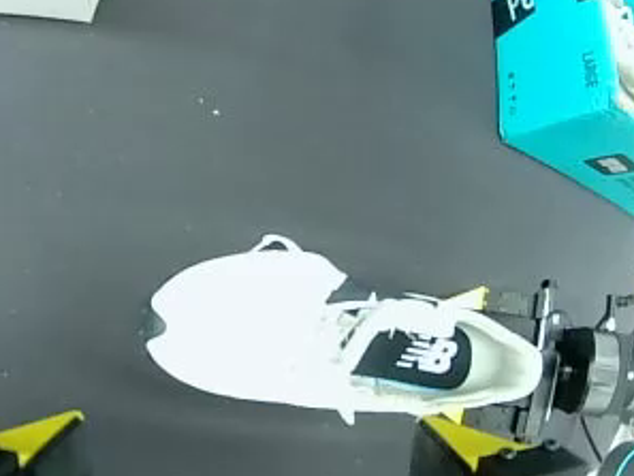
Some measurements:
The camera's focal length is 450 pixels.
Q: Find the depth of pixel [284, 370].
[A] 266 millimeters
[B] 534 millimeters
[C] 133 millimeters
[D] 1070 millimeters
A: A
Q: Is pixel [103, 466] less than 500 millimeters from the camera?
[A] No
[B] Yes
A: B
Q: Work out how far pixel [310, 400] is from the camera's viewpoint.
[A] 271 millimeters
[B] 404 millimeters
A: A
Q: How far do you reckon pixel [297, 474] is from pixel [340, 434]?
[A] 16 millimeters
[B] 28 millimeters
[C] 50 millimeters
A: C
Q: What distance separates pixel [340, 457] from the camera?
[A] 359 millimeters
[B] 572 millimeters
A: A
